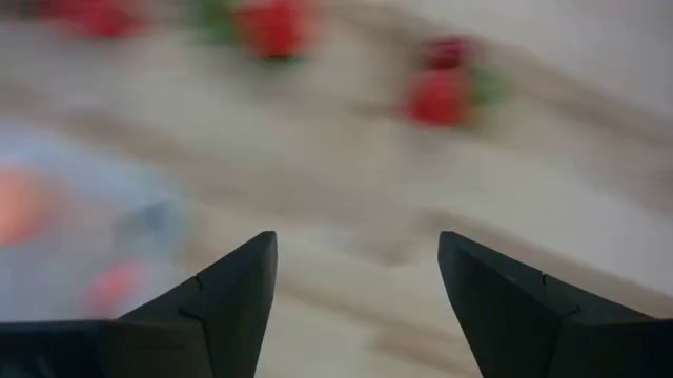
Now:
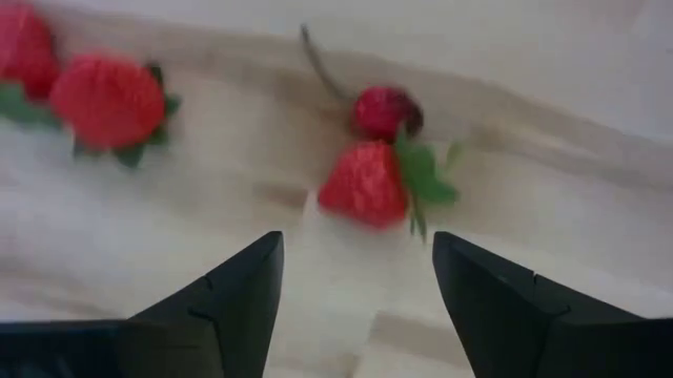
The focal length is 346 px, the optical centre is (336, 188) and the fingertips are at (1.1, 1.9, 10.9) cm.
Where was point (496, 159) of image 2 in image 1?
[527, 96]
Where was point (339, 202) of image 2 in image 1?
[409, 111]
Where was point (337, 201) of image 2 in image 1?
[407, 111]
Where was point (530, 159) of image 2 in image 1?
[549, 101]
